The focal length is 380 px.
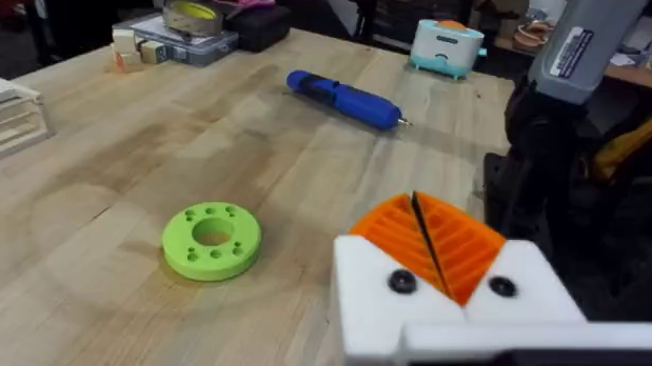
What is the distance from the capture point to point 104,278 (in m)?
0.320

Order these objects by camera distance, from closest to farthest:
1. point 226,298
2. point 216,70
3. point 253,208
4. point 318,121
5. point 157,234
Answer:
1. point 226,298
2. point 157,234
3. point 253,208
4. point 318,121
5. point 216,70

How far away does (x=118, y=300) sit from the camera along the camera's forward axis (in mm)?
306

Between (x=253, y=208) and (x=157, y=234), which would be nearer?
(x=157, y=234)

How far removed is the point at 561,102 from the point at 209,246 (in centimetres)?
37.3

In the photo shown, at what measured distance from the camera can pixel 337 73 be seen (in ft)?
2.508

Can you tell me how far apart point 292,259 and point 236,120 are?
0.274 m

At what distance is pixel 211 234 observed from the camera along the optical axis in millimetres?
371

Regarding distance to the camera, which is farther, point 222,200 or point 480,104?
point 480,104

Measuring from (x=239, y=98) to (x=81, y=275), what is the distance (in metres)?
0.375

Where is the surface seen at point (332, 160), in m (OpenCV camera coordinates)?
(0.008, -0.030, 0.513)

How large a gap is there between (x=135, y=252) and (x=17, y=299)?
8.9 centimetres

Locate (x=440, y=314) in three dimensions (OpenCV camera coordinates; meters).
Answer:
(0.031, 0.035, 0.102)

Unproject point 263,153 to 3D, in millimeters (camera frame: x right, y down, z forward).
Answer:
(-82, -39, 504)

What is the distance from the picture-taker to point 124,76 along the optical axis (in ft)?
2.058

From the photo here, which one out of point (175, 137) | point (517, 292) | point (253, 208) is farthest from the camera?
point (175, 137)

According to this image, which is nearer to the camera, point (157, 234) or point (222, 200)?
point (157, 234)

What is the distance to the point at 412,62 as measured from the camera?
0.844m

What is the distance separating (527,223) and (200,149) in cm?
40.1

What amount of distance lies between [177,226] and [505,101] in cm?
67.3

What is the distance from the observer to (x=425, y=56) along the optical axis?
0.816 metres

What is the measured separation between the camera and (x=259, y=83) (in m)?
0.673

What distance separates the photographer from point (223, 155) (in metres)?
0.487
